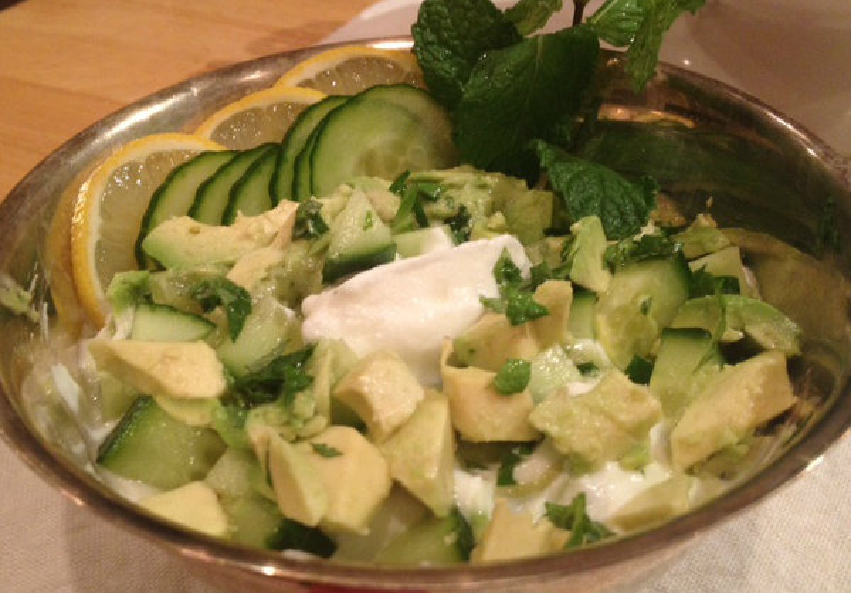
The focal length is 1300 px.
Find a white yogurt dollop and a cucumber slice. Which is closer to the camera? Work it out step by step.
White yogurt dollop: at (410, 304), depth ≈ 30.9 cm
Cucumber slice: at (380, 138), depth ≈ 37.1 cm
Compare the depths: 30.9 < 37.1
Closer to the camera: white yogurt dollop
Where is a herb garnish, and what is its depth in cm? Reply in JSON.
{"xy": [226, 300], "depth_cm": 31.4}
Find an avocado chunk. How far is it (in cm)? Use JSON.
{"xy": [217, 237], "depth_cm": 33.5}
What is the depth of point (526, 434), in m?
0.291
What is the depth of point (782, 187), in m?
0.348
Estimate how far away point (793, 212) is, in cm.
34.3
